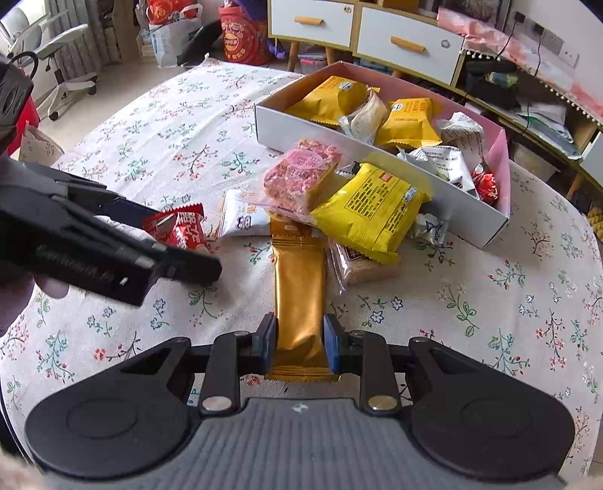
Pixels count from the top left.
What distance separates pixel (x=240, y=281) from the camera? ~195 mm
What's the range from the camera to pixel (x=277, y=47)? ~1010 mm
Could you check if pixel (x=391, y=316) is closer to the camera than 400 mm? Yes
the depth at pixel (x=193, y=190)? ~247 mm
